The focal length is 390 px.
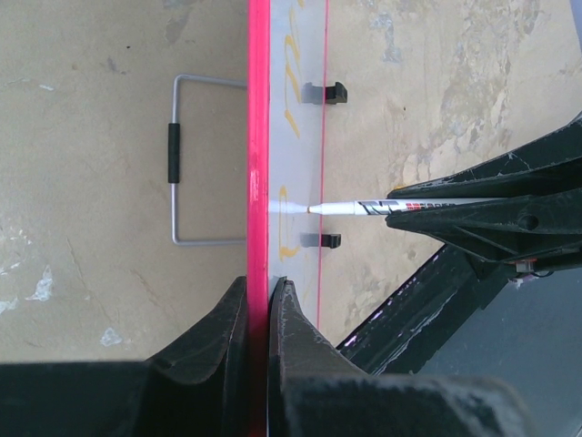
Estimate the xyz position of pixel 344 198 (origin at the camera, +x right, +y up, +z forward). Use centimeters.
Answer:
(5.9, 2.2, 43.9)

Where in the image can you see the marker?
[366,207]

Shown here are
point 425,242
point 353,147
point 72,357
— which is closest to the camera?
point 72,357

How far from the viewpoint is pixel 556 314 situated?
2.158 feet

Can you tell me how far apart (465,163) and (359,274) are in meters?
0.21

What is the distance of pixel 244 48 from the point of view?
369mm

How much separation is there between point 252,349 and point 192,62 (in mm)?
308

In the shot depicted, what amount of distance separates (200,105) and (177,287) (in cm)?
16.9

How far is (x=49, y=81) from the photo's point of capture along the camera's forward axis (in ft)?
0.98

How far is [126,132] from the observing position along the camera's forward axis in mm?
329

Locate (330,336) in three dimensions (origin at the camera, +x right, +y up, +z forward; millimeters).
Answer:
(46, -137, 452)

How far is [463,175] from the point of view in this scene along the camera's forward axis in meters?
0.23

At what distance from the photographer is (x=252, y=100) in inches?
4.18

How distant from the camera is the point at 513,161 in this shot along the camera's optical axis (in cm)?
21.3

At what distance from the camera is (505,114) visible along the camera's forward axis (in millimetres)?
552

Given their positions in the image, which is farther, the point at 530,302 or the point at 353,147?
the point at 530,302

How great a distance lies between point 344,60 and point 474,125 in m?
0.22

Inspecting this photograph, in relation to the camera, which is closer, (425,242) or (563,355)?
(425,242)
